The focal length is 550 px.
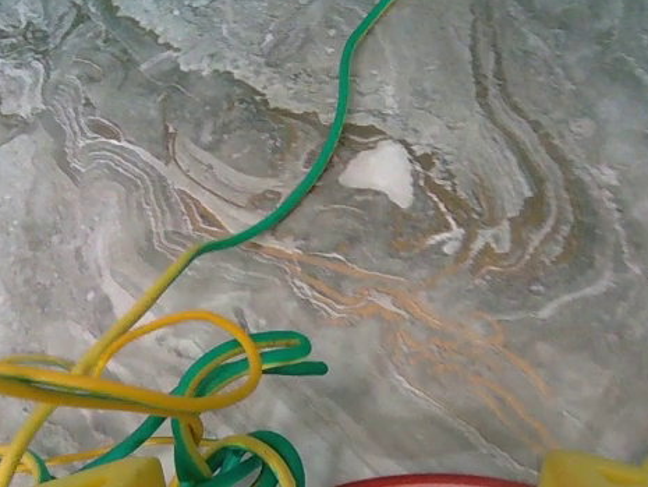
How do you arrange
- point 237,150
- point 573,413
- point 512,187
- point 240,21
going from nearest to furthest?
point 573,413
point 512,187
point 237,150
point 240,21

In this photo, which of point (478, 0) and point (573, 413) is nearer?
point (573, 413)

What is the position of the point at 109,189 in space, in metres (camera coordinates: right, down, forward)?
(-0.066, -0.017, 0.171)

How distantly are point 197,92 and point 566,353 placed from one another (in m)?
0.13

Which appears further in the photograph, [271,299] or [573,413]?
[271,299]

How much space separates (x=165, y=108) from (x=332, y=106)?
5.5 centimetres

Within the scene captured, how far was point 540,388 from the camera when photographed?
118 mm

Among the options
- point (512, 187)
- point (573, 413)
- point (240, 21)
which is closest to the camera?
point (573, 413)

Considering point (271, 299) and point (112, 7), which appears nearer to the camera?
point (271, 299)

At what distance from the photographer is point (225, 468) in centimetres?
11.6

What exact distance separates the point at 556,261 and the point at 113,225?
0.408ft

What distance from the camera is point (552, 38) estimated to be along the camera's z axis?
154 mm

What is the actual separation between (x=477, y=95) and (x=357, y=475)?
10.5cm

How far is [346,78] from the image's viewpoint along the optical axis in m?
0.17

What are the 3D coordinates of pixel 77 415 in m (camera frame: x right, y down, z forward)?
(-0.065, 0.045, 0.143)

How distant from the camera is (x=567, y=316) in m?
0.12

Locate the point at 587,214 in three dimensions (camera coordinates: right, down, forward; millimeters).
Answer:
(65, -7, 131)

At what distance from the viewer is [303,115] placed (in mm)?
164

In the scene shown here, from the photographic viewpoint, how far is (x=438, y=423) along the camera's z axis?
121mm

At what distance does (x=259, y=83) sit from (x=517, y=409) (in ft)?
0.40

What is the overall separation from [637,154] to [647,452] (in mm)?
72

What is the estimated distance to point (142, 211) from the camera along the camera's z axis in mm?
164

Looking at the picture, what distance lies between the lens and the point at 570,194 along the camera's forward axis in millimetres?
135
